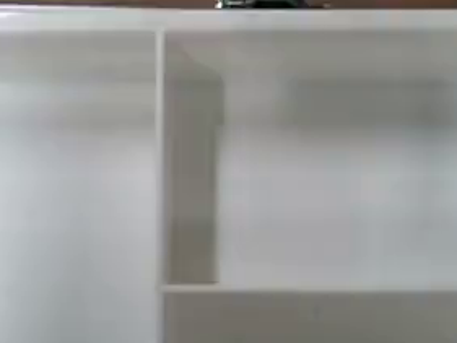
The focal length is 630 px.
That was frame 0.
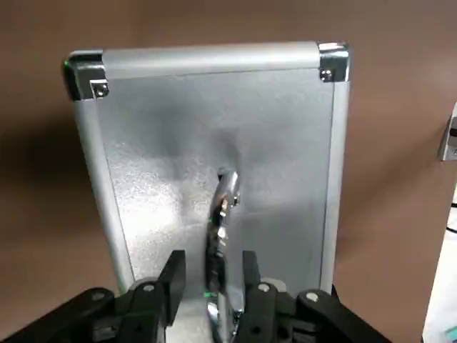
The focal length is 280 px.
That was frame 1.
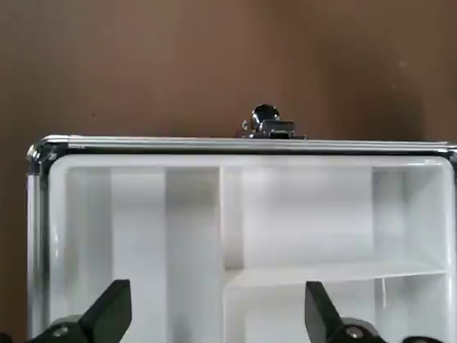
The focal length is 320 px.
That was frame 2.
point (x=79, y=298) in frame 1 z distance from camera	0.102 m.
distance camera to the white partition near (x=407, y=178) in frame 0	0.193 m.
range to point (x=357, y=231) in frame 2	0.217 m.
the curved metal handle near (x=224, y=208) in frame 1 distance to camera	0.161 m.
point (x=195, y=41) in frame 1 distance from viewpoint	0.278 m.
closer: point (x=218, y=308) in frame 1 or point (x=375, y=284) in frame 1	Point (x=218, y=308) in frame 1.
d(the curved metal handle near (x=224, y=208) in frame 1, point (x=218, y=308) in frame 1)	0.073 m.
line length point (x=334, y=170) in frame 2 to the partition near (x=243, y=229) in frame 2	0.073 m.
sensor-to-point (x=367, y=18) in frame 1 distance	0.297 m.
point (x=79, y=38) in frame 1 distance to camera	0.261 m.
